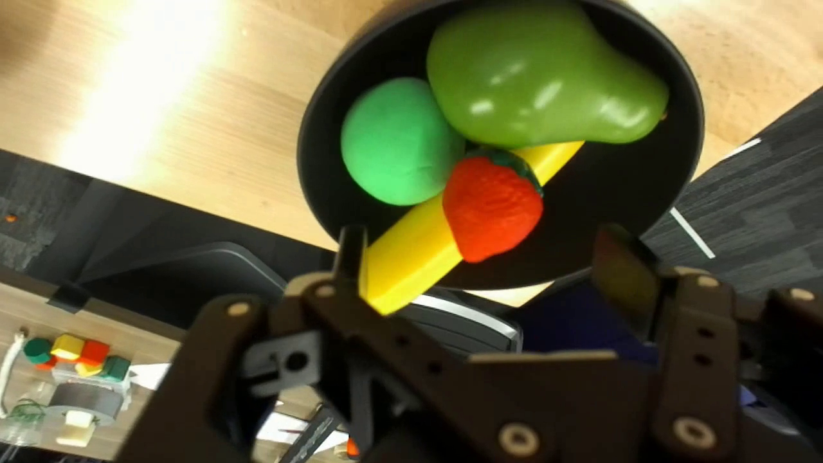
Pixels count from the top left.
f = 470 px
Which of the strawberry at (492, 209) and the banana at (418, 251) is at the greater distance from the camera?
The banana.
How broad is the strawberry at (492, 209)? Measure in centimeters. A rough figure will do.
Around 4cm.
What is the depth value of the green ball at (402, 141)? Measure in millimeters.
Around 207mm.
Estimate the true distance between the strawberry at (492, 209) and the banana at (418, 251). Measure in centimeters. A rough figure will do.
Around 6cm.
